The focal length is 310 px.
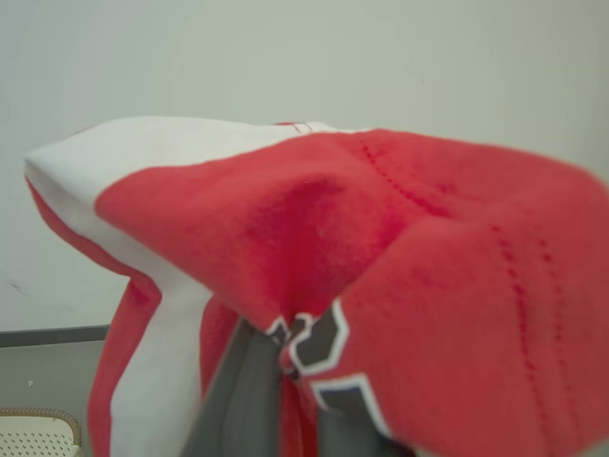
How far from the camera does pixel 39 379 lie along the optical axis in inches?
24.45

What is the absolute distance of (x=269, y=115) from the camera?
53.5 cm

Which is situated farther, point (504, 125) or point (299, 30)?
point (504, 125)

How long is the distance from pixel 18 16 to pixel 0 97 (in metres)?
0.129

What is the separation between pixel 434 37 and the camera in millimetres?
515

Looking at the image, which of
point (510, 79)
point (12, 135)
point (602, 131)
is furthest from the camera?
point (602, 131)

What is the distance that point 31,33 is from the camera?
0.422 m

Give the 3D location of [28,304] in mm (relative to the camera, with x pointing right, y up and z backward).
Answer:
(-603, -168, -645)

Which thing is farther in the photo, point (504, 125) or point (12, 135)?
point (504, 125)

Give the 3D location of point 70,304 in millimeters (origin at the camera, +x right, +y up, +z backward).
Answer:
(-517, -169, -662)

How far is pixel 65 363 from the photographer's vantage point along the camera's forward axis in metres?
0.660

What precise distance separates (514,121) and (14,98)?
0.866 meters

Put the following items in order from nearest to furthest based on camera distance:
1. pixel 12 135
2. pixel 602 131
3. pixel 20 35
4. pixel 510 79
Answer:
pixel 20 35 → pixel 12 135 → pixel 510 79 → pixel 602 131

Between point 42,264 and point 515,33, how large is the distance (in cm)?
96.9

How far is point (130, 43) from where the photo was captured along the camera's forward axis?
1.479ft

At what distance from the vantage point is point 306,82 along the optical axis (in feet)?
1.705

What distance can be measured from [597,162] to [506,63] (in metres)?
0.337

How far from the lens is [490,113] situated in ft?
1.953

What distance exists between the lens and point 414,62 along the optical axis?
1.738ft

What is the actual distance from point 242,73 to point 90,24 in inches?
8.98

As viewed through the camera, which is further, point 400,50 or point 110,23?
point 400,50

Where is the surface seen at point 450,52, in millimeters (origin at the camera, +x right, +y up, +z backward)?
(240, 290, -531)

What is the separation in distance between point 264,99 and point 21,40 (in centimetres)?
37.0
